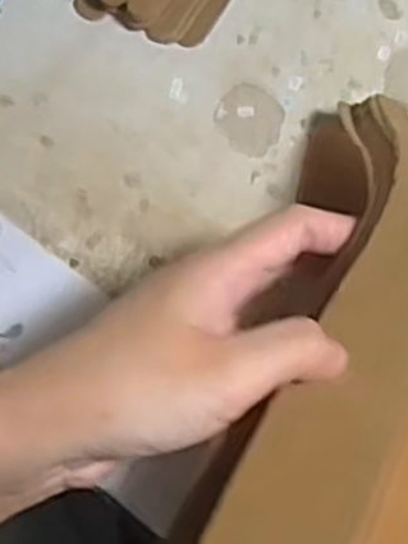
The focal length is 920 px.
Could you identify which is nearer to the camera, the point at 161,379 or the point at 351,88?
the point at 161,379

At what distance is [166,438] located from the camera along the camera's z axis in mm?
273

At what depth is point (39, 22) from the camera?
425 mm

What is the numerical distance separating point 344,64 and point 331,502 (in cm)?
21.7

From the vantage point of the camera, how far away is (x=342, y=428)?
28.8 cm

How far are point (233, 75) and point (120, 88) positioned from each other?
0.052 meters

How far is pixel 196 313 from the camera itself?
28.6cm

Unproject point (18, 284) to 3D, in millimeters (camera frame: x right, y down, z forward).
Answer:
(-76, 5, 382)

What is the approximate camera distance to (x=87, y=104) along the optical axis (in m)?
0.409

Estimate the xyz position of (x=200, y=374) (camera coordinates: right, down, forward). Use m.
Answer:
(-0.001, 0.029, 0.275)

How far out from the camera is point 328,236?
325 mm

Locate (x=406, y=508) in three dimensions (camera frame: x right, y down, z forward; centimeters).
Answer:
(6.8, 7.9, 32.6)

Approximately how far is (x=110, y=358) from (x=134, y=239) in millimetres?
120

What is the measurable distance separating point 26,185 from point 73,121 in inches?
1.44

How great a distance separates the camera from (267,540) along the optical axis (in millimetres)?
278

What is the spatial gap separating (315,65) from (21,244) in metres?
0.157

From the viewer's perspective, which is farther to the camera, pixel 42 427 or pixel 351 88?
pixel 351 88

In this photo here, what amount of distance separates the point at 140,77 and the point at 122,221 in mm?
71

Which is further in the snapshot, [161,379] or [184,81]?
[184,81]

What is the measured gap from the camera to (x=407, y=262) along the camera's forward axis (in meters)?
0.316

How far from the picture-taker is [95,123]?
0.407m
